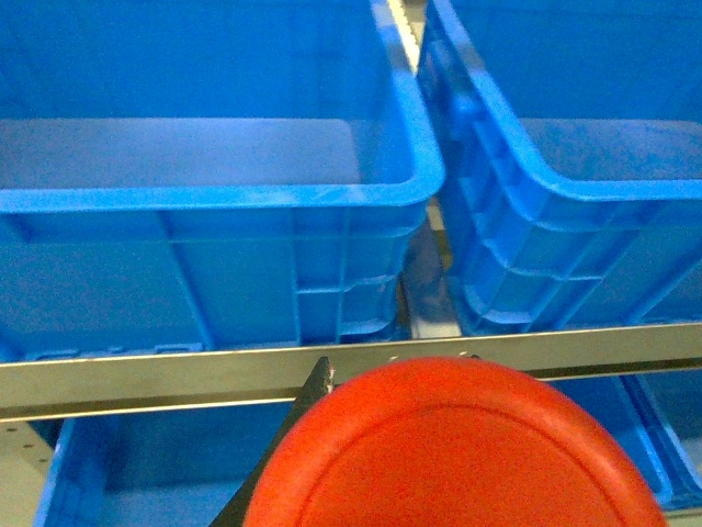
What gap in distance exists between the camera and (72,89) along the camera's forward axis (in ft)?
1.510

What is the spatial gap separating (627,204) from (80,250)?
11.34 inches

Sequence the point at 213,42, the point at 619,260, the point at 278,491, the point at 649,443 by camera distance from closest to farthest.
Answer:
the point at 278,491 < the point at 619,260 < the point at 213,42 < the point at 649,443

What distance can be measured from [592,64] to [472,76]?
0.298 meters

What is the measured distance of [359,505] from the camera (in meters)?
0.067

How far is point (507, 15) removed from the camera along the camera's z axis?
1.473ft

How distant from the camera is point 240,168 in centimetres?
46.7

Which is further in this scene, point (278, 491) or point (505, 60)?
point (505, 60)

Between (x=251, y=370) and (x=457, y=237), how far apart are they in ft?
0.638

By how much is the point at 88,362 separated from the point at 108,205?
0.151 m

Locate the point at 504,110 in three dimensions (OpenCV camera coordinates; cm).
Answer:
(8.7, -10.3, 27.4)

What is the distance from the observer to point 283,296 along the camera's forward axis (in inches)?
10.88

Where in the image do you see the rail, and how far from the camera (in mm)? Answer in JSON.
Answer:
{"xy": [166, 379], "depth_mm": 327}

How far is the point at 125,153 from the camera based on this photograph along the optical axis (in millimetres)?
464

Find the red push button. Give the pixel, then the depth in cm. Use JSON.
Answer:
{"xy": [455, 450], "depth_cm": 7.3}

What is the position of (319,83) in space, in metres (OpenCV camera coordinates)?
(-0.045, -0.210, 0.482)

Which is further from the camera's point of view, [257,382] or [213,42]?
[213,42]

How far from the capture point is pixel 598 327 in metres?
0.349

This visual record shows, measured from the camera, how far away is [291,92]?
48.8 centimetres
